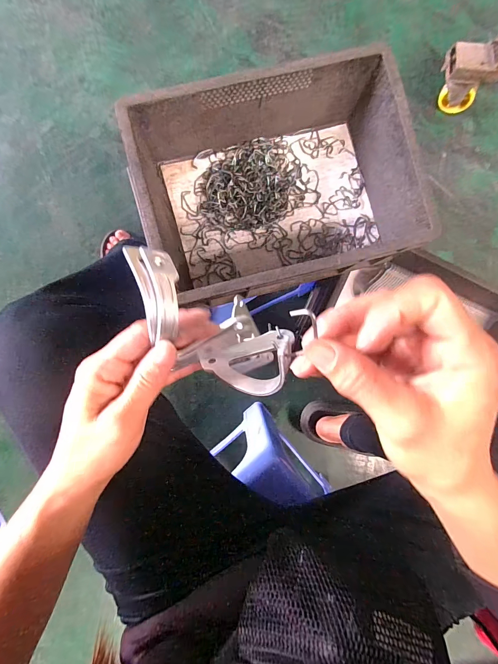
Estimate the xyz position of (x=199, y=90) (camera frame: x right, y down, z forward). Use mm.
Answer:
(-57, -278, 362)

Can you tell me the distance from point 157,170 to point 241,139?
0.132m

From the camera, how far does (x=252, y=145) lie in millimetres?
464

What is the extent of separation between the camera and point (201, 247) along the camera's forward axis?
18.39 inches

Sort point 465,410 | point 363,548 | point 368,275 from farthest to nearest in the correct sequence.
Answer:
point 368,275
point 363,548
point 465,410

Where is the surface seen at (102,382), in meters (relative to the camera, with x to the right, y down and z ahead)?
(-0.089, 0.031, 0.190)

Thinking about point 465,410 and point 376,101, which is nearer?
point 465,410

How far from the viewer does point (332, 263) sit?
364 millimetres

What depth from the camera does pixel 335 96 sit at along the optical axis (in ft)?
1.396

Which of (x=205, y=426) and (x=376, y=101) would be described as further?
(x=205, y=426)

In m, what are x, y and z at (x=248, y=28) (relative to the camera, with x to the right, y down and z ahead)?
(-0.001, -0.721, 0.745)

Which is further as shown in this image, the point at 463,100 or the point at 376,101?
the point at 463,100

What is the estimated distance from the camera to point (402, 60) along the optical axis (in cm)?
72.9

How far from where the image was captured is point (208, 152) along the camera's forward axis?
465mm

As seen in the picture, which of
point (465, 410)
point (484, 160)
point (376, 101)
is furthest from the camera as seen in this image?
point (484, 160)

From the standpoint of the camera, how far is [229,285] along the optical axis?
35.7 centimetres

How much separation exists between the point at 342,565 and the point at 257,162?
0.523 metres

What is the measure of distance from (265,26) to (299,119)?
0.521 metres

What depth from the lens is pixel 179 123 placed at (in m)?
0.396

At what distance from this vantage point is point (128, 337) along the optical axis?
0.645 ft

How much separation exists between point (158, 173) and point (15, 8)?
2.198ft

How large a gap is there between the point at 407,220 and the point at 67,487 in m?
0.456

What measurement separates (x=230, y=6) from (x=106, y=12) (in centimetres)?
28.7
